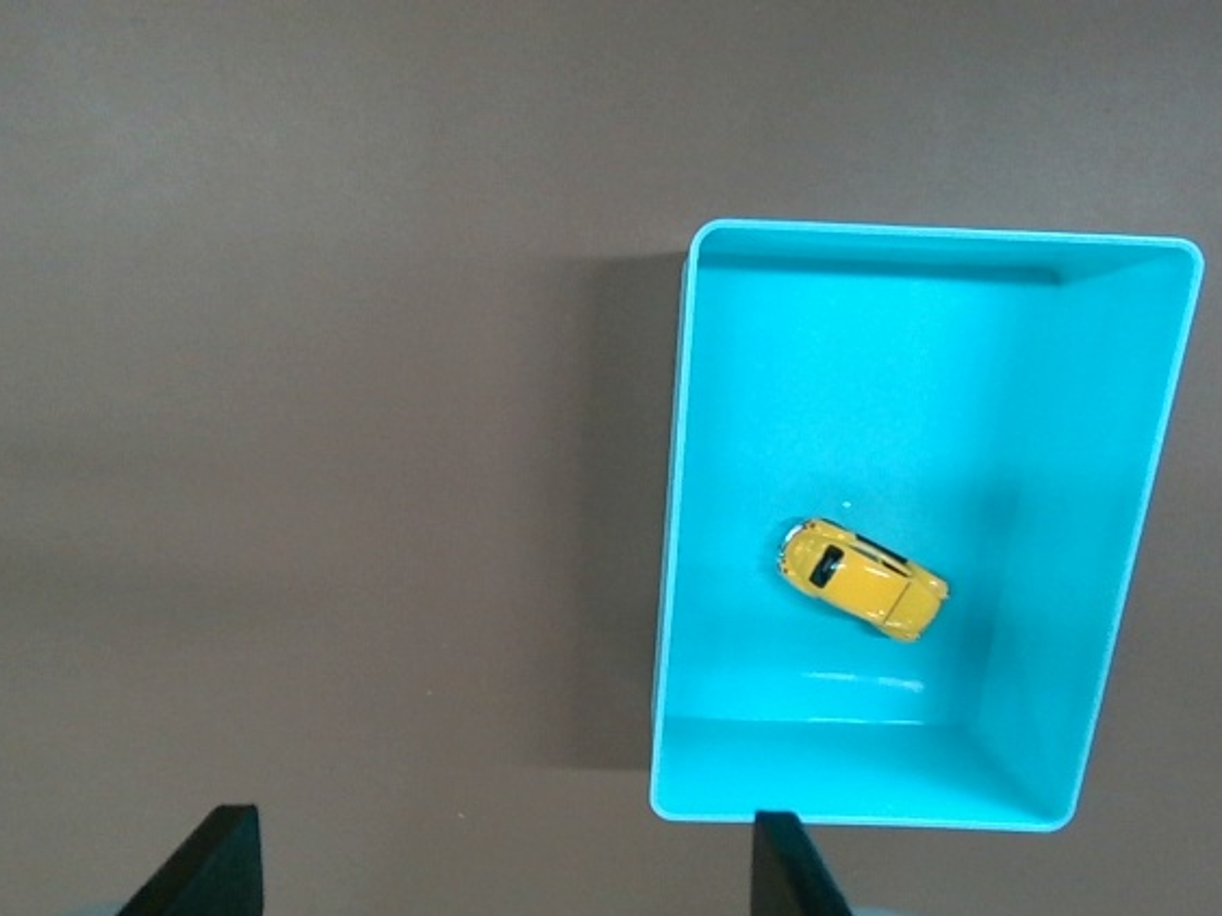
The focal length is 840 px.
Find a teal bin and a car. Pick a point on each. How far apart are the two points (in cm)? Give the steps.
Teal bin: at (947, 391), depth ≈ 50.5 cm
Car: at (836, 565), depth ≈ 49.7 cm
Gap across the image ≈ 12.6 cm
Depth gap = 50.5 − 49.7 = 0.8 cm
Distance = √(gap across the image² + depth gap²) = √(12.6² + 0.8²) = 12.6 cm
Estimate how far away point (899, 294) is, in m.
0.491
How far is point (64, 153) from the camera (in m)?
0.472
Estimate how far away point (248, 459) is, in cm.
51.7
